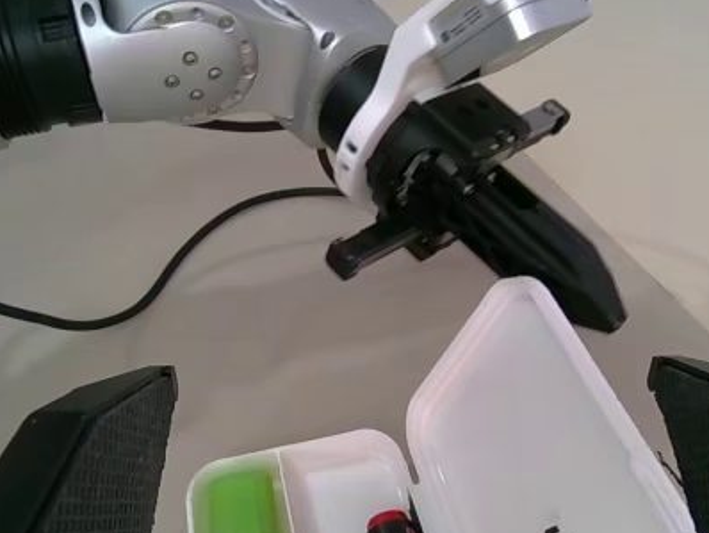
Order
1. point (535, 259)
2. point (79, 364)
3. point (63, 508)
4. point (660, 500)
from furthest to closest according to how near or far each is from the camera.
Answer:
1. point (79, 364)
2. point (535, 259)
3. point (660, 500)
4. point (63, 508)

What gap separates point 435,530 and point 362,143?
0.143 metres

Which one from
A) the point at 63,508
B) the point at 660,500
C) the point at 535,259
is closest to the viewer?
the point at 63,508

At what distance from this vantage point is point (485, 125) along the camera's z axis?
0.258 meters

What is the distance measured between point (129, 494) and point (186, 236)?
342 mm

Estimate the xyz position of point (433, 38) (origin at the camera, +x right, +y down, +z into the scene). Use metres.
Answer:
(0.026, -0.073, 0.234)

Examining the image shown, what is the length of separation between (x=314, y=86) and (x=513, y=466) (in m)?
0.160

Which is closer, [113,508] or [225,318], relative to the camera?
[113,508]

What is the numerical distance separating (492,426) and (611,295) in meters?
0.061

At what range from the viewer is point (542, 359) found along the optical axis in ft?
0.707

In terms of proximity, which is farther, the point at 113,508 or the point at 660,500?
the point at 660,500

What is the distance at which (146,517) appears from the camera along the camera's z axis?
0.086 metres

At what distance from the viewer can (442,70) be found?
0.243 meters

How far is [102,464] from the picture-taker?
0.073 m

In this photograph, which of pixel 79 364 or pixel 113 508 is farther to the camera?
pixel 79 364

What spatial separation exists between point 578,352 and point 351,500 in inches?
4.83

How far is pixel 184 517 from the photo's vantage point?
0.911 ft

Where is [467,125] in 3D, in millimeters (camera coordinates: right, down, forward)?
(40, -50, 255)

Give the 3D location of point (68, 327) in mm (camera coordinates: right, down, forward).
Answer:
(-145, 31, 354)

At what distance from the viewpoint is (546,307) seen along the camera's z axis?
0.219 meters

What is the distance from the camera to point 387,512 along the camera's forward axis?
266mm

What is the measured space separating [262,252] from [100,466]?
1.077 feet

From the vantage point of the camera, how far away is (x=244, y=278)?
15.10 inches
